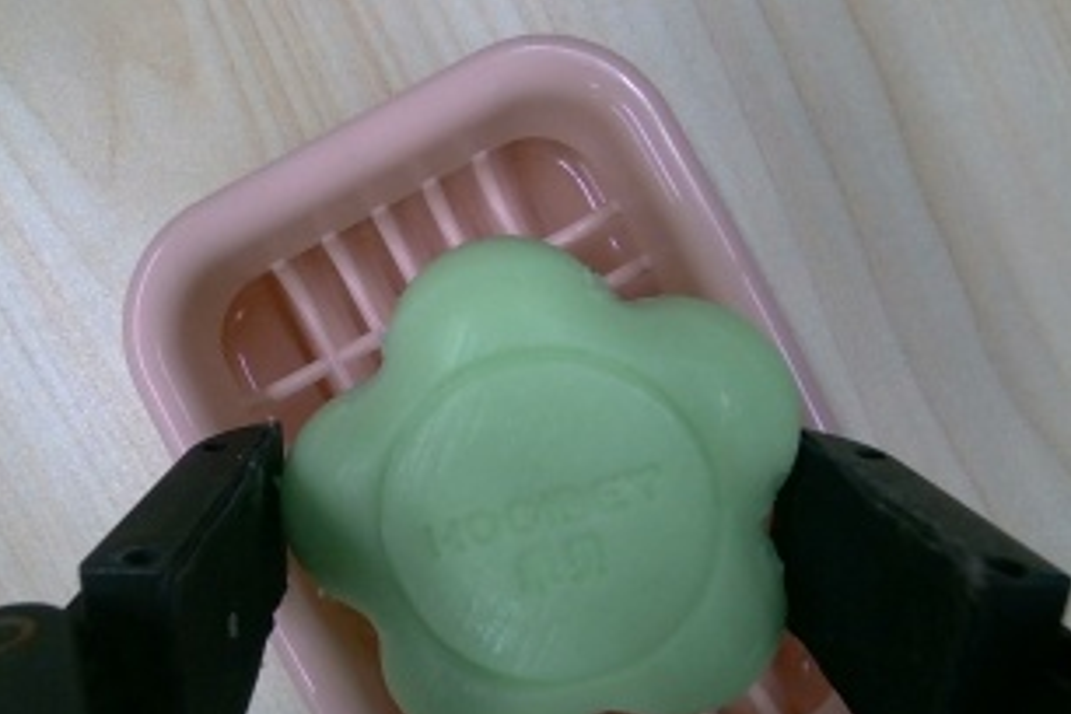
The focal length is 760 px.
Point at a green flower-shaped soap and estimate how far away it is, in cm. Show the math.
Location: (537, 498)
Edges: (284, 479), (769, 522)
Apparent span = √((769 - 284)² + (522 - 479)²) = 487 px
True span ≈ 5.5 cm
Distance from the camera = focal length × true span / apparent span = 760 × 5.5 / 487 = 8.6 cm
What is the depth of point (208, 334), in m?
0.11
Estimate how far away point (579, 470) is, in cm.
8.5
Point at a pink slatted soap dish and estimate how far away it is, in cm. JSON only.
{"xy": [236, 260], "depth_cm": 10.9}
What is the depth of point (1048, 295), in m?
0.14
